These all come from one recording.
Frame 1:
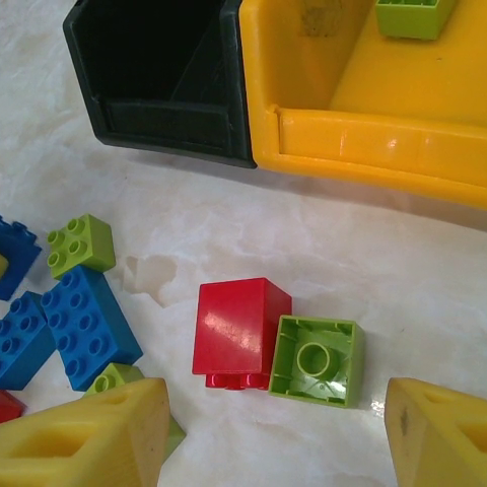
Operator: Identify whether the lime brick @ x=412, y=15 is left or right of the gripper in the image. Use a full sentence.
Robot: The side of the gripper that the lime brick @ x=412, y=15 is on is the right.
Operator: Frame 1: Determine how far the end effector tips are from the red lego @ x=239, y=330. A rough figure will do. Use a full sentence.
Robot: The distance separating the red lego @ x=239, y=330 from the fingertips is 68 mm.
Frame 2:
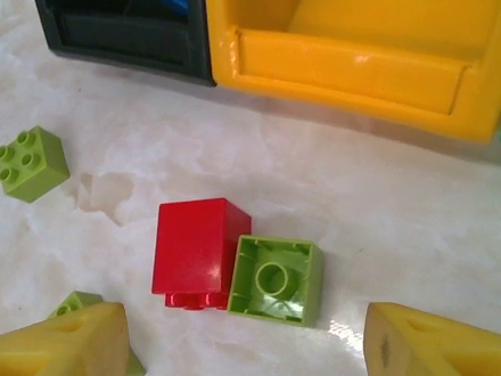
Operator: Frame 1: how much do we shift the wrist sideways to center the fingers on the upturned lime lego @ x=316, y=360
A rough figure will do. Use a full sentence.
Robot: The TCP must translate sideways to align with the upturned lime lego @ x=316, y=360, by 16 mm right.
